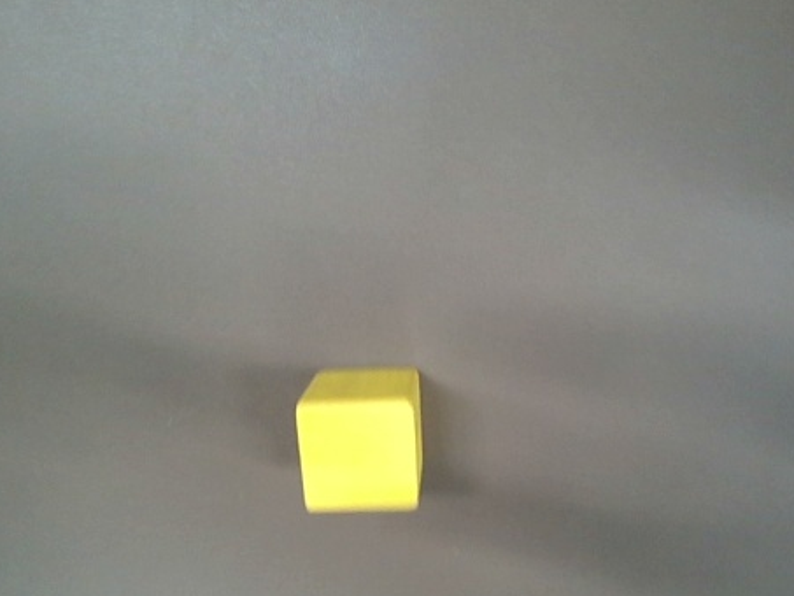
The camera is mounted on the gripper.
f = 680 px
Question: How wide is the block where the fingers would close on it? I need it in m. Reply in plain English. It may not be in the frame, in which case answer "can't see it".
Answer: Close to 0.051 meters.

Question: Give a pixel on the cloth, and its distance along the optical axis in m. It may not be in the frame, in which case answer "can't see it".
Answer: can't see it

